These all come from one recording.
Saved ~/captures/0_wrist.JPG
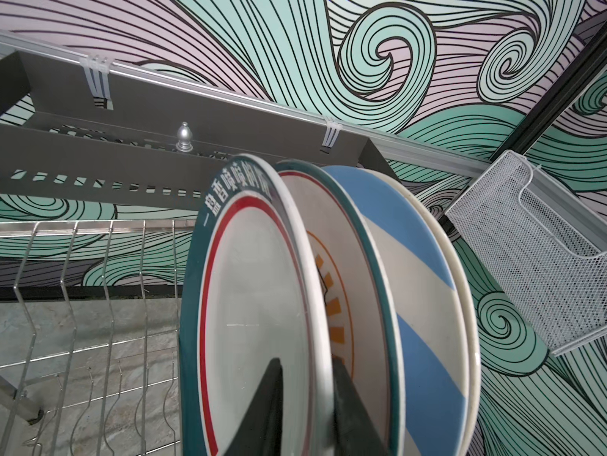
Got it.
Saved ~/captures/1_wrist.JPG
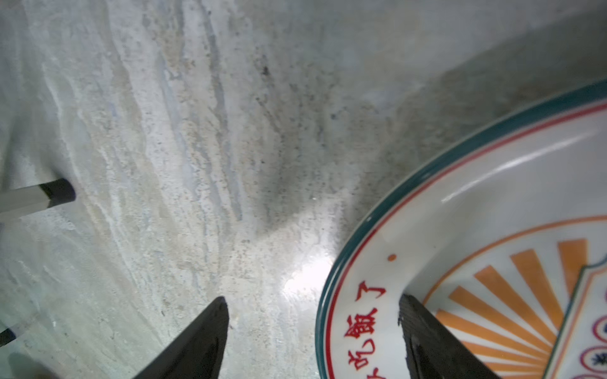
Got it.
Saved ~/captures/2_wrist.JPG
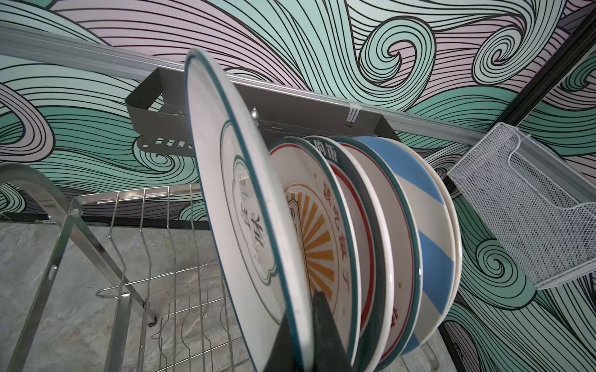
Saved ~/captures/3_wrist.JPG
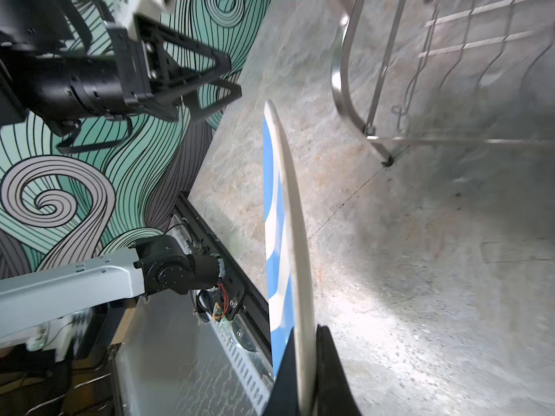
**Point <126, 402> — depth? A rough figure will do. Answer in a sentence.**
It's about 0.69 m away.

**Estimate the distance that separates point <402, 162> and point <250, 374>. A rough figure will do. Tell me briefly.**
About 0.38 m.

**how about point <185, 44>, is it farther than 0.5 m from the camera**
no

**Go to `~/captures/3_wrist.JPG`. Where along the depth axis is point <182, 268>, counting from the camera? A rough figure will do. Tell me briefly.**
About 0.42 m from the camera.

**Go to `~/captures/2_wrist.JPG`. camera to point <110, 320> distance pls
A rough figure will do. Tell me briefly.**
Roughly 0.40 m from the viewpoint.

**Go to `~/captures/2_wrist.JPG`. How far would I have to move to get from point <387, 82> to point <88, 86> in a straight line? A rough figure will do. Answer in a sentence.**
The distance is about 0.54 m.

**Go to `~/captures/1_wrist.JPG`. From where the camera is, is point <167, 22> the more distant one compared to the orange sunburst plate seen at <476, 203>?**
yes

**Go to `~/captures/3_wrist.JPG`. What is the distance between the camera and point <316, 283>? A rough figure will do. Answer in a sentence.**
It's 0.34 m away.

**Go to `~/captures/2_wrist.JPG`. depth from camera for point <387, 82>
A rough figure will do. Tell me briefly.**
Around 0.42 m.

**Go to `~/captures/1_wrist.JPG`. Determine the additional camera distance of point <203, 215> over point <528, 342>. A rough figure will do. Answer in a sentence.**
The gap is 0.04 m.

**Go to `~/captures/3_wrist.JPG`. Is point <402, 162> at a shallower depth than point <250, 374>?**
yes

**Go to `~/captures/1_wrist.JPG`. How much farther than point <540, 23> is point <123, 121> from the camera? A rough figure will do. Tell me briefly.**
Approximately 0.05 m.

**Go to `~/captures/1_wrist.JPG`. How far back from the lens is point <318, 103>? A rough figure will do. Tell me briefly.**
About 0.09 m.

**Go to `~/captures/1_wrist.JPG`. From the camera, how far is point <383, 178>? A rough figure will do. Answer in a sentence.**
It's 0.09 m away.

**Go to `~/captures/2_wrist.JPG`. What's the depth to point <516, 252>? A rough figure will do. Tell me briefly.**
About 0.39 m.

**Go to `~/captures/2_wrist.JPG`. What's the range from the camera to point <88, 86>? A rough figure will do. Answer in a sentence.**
Its depth is about 0.36 m.

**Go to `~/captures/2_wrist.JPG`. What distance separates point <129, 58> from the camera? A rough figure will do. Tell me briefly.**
Somewhere near 0.32 m.

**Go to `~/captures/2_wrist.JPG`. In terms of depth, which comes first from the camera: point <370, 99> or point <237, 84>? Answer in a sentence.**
Point <237, 84> is in front.

